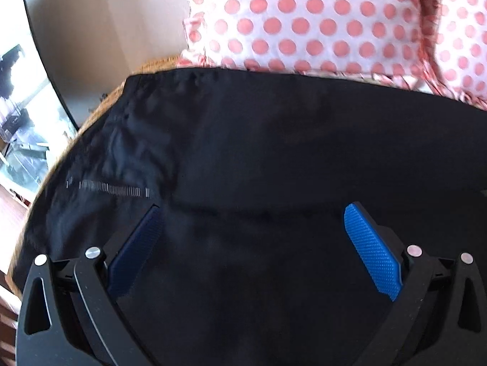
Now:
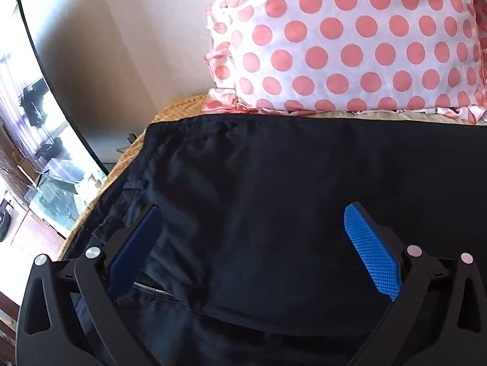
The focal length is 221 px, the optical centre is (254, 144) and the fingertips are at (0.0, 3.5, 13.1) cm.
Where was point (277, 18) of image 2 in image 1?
out of view
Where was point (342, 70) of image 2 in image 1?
[292, 37]
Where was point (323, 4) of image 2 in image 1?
out of view
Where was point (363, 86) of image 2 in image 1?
[308, 51]
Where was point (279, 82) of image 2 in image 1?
[242, 43]
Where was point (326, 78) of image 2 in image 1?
[278, 42]
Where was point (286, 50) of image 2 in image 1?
[249, 18]
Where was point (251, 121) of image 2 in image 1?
[216, 72]
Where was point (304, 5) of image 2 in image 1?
out of view
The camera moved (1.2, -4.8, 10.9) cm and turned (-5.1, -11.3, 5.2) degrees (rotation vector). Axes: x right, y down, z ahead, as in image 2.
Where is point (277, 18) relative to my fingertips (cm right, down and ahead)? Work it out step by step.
In image 1: out of view, so can't triangulate
Estimated depth ≈ 23.3 cm
Right of the camera ≈ 2.8 cm
Down from the camera ≈ -15.2 cm
Offset = (right, down, depth) − fingertips = (2.8, -15.2, 23.3) − (0.0, 3.5, 13.1) = (2.8, -18.7, 10.2) cm
Between the fingers? no
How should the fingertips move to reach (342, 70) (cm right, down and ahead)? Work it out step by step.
In image 1: (292, 37)
Lens distortion: too large to triangulate
Estimated depth ≈ 24.2 cm
Right of the camera ≈ 10.7 cm
Down from the camera ≈ -9.0 cm
Offset = (right, down, depth) − fingertips = (10.7, -9.0, 24.2) − (0.0, 3.5, 13.1) = (10.7, -12.5, 11.1) cm
Between the fingers? no
